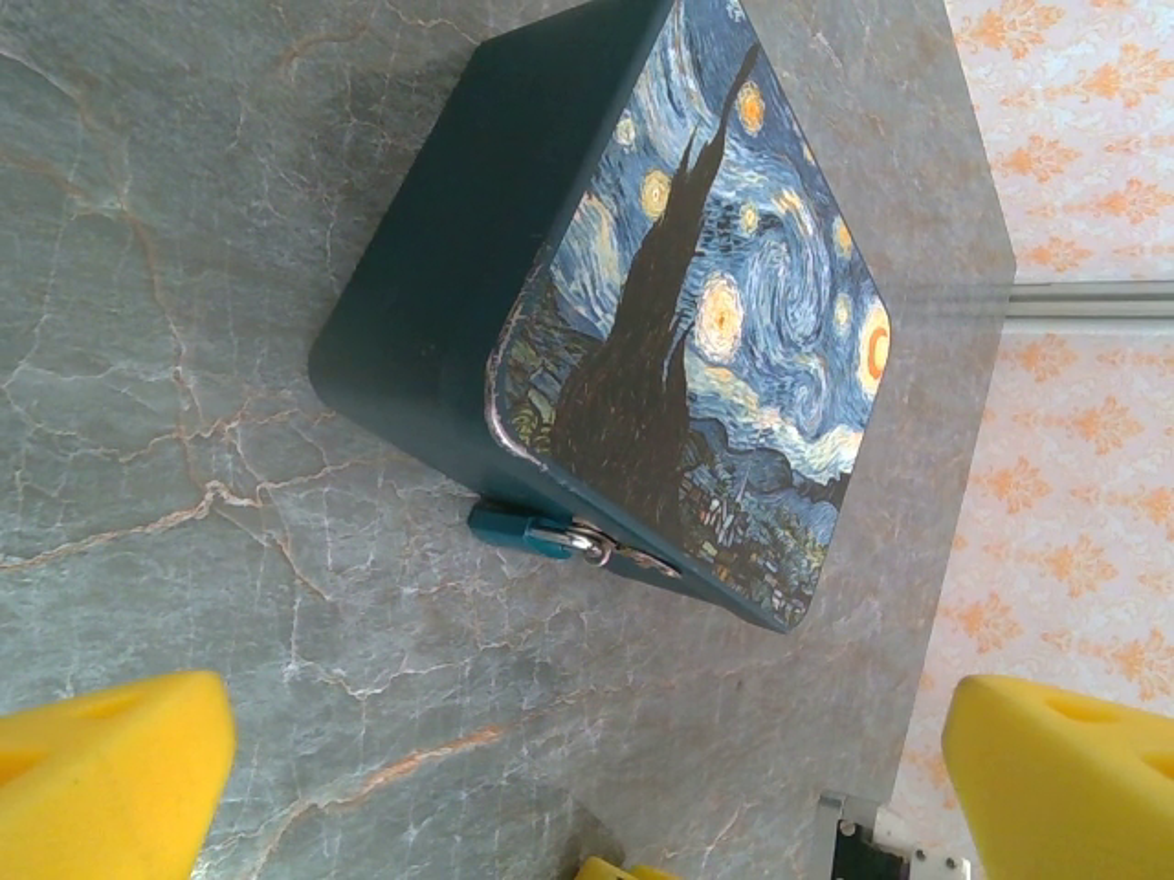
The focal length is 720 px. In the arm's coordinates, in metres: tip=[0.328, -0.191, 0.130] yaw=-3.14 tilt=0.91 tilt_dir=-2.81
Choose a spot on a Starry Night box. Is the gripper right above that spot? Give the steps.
Starry Night box: pixel (613, 316)
Spot straight below the gripper: (203, 532)
Offset right in the picture ≈ 0.061 m
Offset up in the picture ≈ 0.049 m
Picture right, in the arm's axes = (cos(yaw), sin(yaw)) = (cos(-3.14), sin(-3.14)) = (-1.000, -0.002)
Picture up, in the arm's axes = (-sin(yaw), cos(yaw)) = (0.002, -1.000)
Move = offset right × picture right + offset up × picture up = 0.061 × (-1.000, -0.002) + 0.049 × (0.002, -1.000) = (-0.061, -0.049) m
New position = tip + move = (0.328, -0.191) + (-0.061, -0.049) = (0.267, -0.240) m
Distance to move = √((-0.061)² + (-0.049)²) = 0.078 m
Lined up (within 0.02 m)? 0.078 ≥ 0.02, so no
